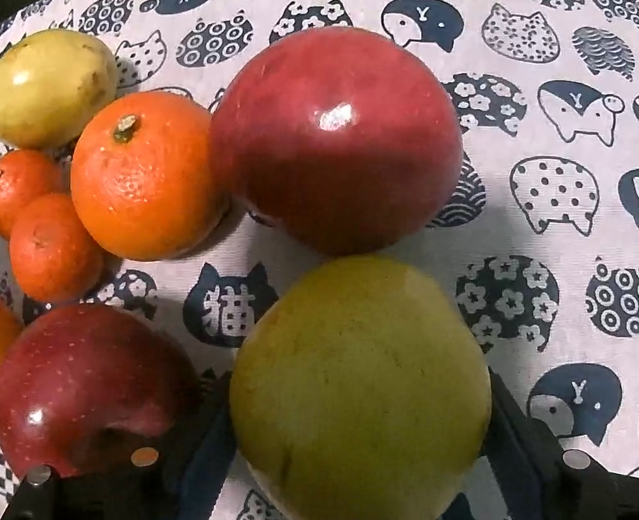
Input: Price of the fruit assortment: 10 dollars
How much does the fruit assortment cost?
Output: 10 dollars
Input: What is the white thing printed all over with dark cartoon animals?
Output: A patterned cloth
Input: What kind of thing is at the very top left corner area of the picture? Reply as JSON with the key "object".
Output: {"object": "yellow fruit"}
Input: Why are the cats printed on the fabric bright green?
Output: They aren't green; they're dark blue-grey and white.
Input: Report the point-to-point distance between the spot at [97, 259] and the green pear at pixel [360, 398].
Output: 11.9 cm
